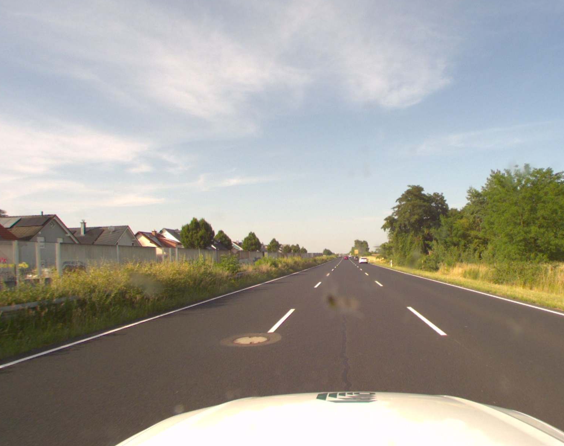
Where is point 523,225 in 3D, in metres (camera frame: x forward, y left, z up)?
(30.09, -22.26, -0.12)

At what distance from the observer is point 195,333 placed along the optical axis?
7731 millimetres

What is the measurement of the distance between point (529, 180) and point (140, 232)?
66.9 m

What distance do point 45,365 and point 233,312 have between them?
5057mm

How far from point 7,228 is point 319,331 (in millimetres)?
52123

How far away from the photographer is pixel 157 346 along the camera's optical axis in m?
6.80

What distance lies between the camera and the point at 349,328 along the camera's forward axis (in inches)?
284

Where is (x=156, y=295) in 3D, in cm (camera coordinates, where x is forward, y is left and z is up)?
(1169, 371, -224)

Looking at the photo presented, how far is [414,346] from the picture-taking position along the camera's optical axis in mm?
5701

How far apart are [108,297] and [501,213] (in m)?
32.3

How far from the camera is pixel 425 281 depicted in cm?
2045

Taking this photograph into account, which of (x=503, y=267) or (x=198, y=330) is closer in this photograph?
(x=198, y=330)

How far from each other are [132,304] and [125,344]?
4.20 meters

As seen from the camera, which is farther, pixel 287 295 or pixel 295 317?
pixel 287 295

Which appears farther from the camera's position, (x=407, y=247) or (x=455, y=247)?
(x=407, y=247)

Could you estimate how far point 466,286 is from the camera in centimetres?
1648

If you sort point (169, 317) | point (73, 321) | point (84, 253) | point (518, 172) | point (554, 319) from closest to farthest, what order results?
point (554, 319) → point (73, 321) → point (169, 317) → point (518, 172) → point (84, 253)

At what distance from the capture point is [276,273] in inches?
1203

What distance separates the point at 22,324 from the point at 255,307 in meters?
5.59

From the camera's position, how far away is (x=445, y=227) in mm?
44031

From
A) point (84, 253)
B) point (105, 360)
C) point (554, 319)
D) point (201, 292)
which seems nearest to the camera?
point (105, 360)

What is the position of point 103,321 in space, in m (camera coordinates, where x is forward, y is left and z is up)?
(9.20, 4.14, -2.35)

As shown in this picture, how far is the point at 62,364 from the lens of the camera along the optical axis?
5885 mm
